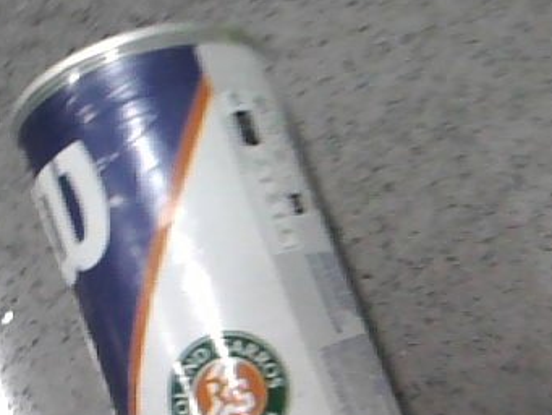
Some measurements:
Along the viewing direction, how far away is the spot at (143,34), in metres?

0.211 metres

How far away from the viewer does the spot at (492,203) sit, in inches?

11.4 inches

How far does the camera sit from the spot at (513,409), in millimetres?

269 millimetres

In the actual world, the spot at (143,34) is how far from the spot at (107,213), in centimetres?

4.7 centimetres

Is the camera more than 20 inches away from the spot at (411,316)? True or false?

false

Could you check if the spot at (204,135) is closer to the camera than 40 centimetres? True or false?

true

